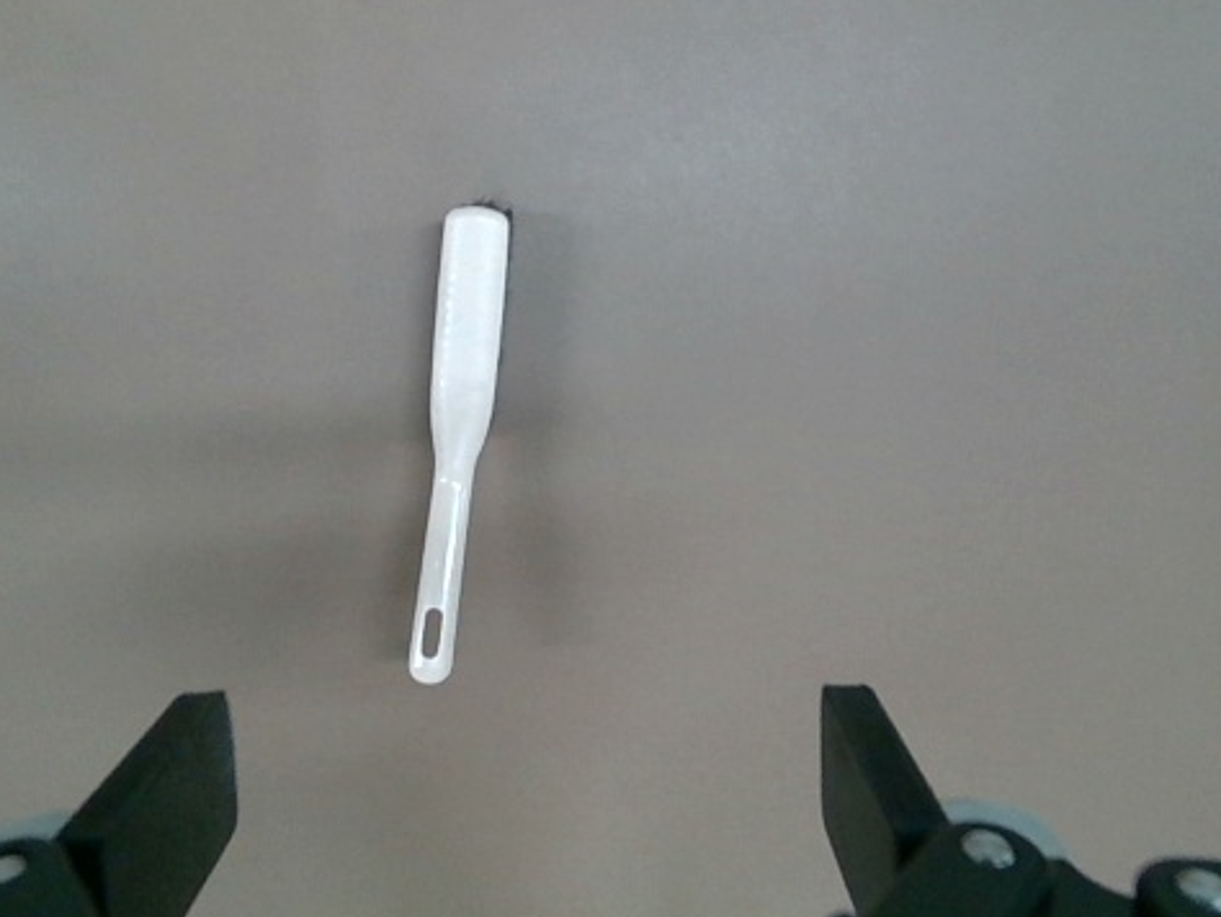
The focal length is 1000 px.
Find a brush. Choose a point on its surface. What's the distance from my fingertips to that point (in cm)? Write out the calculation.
Where the fingertips would meet: at (528, 704), depth ≈ 16.4 cm
Brush: at (457, 403), depth ≈ 59.4 cm
Forward = object depth − fingertip depth = 59.4 − 16.4 = 43.0 cm
Right of the fingertips ≈ -7.0 cm
Down from the fingertips ≈ -2.3 cm
Distance = √(forward² + right² + down²) = √(43.0² + (-7.0)² + (-2.3)²) = 43.6 cm
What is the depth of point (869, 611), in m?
0.658
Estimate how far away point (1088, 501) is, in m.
0.653
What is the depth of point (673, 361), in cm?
63.9
